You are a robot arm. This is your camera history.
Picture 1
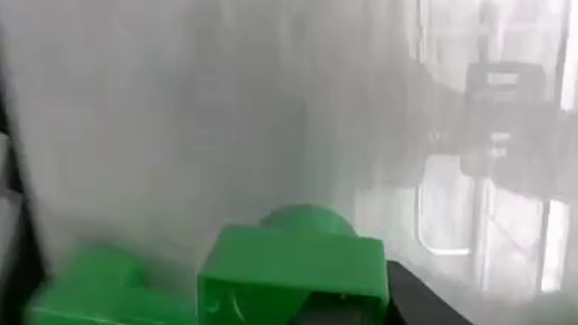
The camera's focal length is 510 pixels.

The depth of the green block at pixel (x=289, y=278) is 83 millimetres.
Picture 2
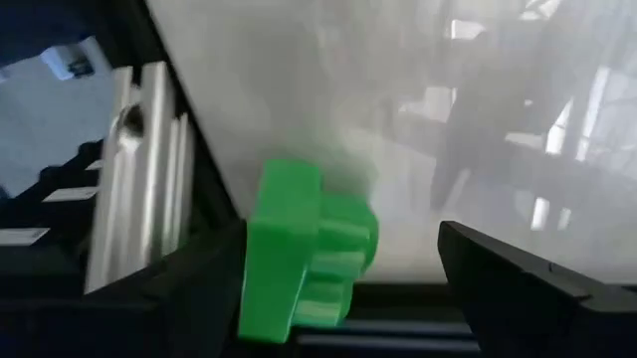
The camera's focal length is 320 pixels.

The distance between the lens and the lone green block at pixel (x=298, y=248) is 79 millimetres.
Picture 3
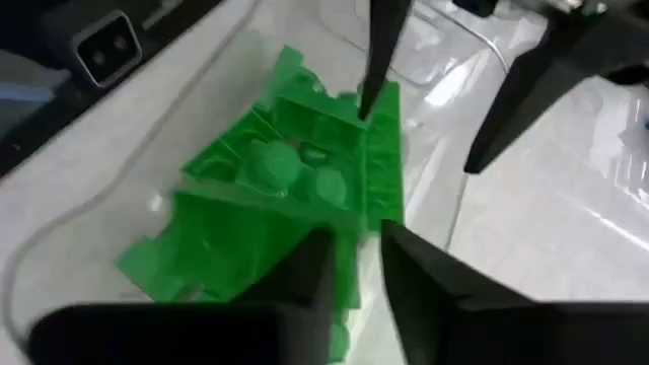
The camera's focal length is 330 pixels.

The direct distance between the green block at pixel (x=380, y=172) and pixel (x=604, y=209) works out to 296 millimetres.
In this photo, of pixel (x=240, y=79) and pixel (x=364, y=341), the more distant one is pixel (x=240, y=79).
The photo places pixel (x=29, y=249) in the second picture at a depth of 171 millimetres.
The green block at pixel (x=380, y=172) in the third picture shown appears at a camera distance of 235 millimetres.
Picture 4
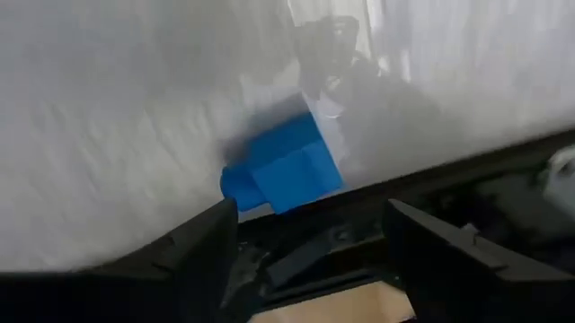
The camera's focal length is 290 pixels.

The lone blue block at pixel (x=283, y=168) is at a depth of 135 millimetres.
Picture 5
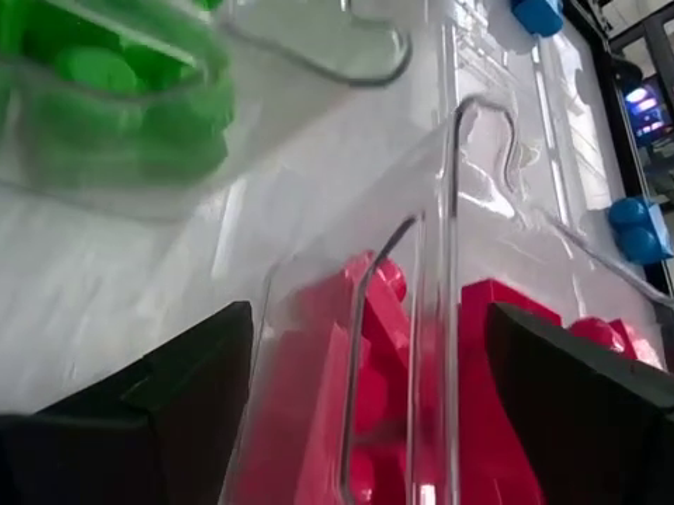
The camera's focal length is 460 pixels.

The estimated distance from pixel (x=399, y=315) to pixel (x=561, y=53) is 541 millimetres.
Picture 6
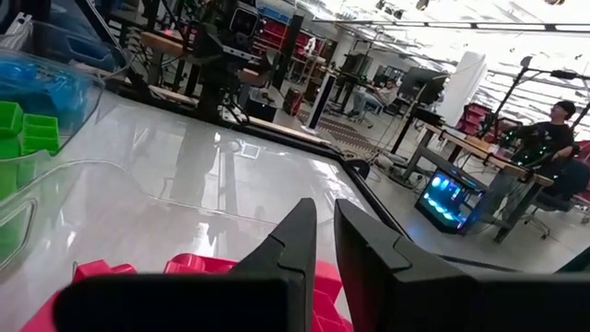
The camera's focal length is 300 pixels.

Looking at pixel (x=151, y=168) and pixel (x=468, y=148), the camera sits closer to pixel (x=151, y=168).
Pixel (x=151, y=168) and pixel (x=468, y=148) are 3566 millimetres apart.
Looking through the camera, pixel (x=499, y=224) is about 3412 millimetres away.
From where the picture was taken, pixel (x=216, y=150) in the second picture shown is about 110 millimetres away.
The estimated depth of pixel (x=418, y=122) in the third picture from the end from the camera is 167 millimetres.
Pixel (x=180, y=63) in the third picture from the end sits 138 millimetres from the camera.
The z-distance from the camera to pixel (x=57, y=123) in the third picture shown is 226 millimetres.
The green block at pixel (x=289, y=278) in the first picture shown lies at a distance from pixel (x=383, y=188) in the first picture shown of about 59 millimetres.
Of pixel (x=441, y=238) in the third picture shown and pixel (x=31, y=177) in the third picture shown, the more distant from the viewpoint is pixel (x=441, y=238) in the third picture shown.
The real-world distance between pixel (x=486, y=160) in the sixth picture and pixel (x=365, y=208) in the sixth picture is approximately 3156 millimetres.
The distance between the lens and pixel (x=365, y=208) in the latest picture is 590 millimetres.
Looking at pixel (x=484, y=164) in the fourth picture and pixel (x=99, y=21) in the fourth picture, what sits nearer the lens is pixel (x=99, y=21) in the fourth picture.
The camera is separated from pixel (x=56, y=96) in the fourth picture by 142 millimetres.
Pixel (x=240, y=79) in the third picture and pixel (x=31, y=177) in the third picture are 162 millimetres apart.
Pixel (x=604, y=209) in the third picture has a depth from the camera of 355 millimetres.
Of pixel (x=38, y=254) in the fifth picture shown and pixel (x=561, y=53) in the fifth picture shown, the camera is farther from pixel (x=561, y=53) in the fifth picture shown.
